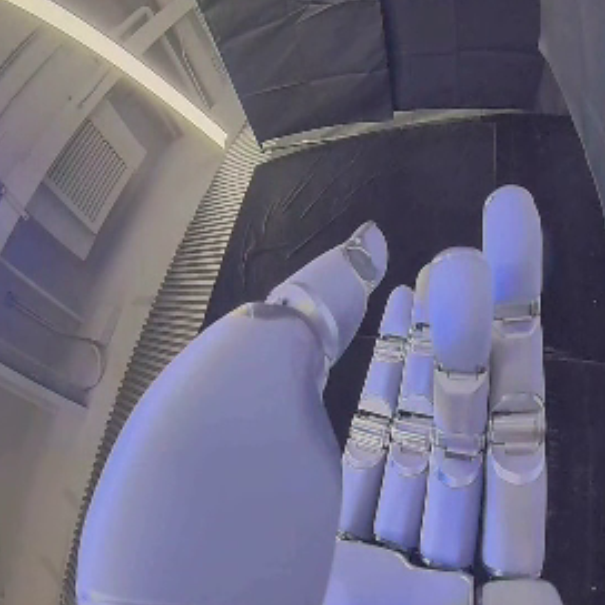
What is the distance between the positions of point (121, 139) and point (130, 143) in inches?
2.48

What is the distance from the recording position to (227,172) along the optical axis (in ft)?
5.035

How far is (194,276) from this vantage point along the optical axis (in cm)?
127.2

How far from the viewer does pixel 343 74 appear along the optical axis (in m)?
1.061

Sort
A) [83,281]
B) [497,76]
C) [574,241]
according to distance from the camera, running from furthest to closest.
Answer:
[83,281] → [497,76] → [574,241]

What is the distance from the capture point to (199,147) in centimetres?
192.9

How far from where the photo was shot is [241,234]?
1.231 m

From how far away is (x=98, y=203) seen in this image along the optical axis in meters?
1.587

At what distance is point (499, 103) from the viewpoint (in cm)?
95.2

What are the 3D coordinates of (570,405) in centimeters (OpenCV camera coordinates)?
(68.0, 18.2, 56.0)

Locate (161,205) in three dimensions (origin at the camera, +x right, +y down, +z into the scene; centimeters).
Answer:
(-88.5, -51.0, 178.7)

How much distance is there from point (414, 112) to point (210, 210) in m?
0.990

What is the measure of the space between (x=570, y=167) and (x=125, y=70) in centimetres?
187.5

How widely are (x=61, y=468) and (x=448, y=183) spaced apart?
2.072m

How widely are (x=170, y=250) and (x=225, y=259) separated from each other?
28.10 inches

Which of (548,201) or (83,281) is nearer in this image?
(548,201)

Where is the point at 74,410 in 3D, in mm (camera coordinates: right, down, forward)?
(-1271, 424, 1351)

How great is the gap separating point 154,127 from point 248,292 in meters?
1.473

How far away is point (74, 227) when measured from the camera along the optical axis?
4.939 ft

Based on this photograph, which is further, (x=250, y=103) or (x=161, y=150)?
(x=161, y=150)

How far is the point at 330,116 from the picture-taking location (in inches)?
47.77

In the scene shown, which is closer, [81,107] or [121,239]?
[81,107]

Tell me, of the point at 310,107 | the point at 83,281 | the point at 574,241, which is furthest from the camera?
the point at 83,281
